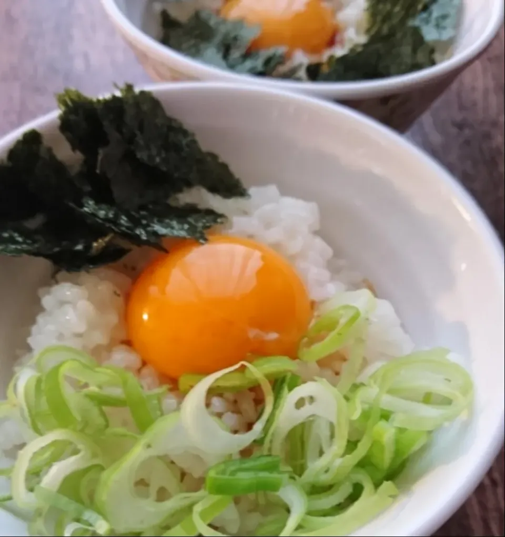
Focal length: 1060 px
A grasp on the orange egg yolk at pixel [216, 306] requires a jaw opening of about 4 cm.
